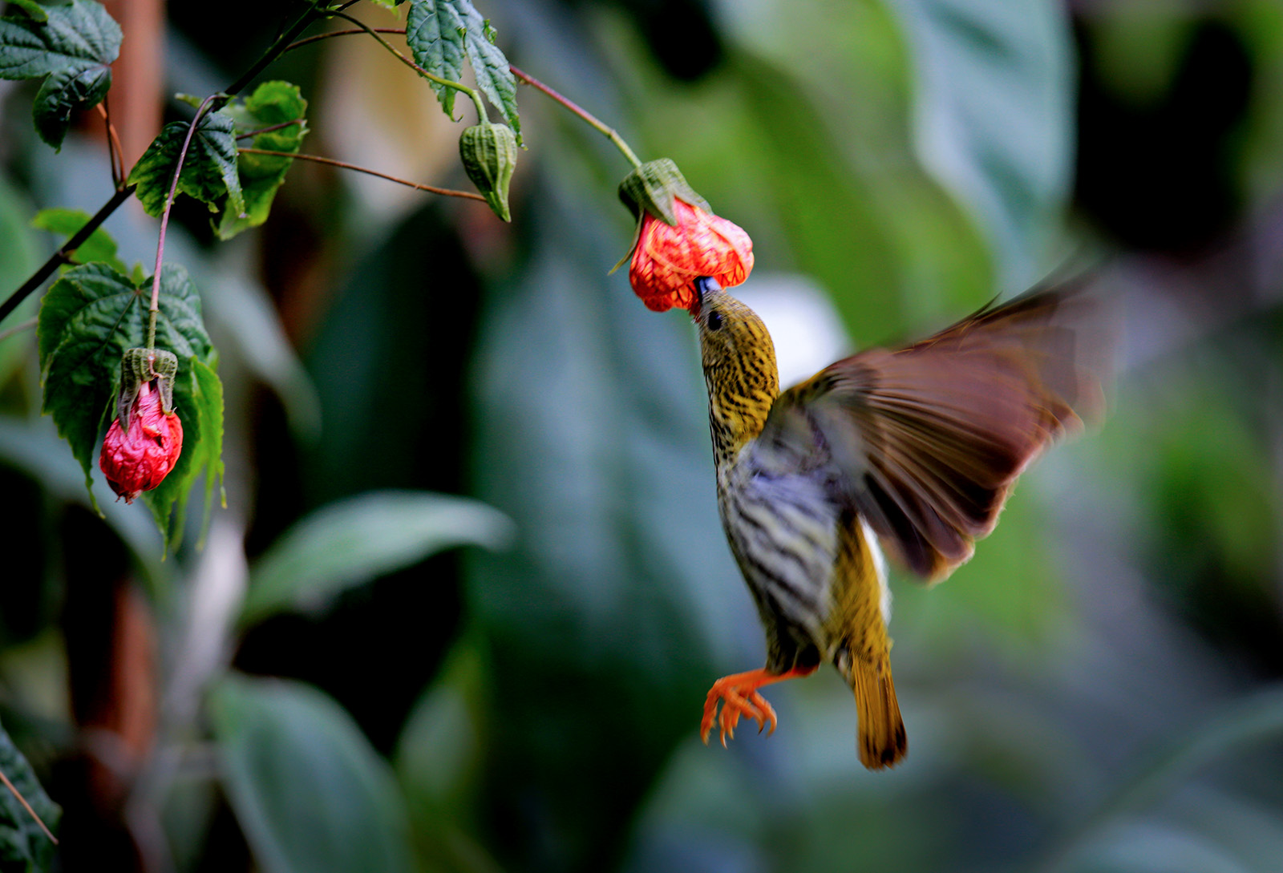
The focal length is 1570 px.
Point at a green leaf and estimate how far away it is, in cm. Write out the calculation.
Pixel: (365, 545)
Opposite edges: (252, 584), (498, 511)
Size in pixels = sqrt((498 - 252)^2 + (584 - 511)^2) = 257 px
Real size ≈ 9.5 cm
Depth = focal length * real size / size in pixels = 1570 * 9.5 / 257 = 58.0 cm
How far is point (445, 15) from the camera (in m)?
0.295
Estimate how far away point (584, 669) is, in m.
0.665
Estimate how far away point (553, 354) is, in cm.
73.9
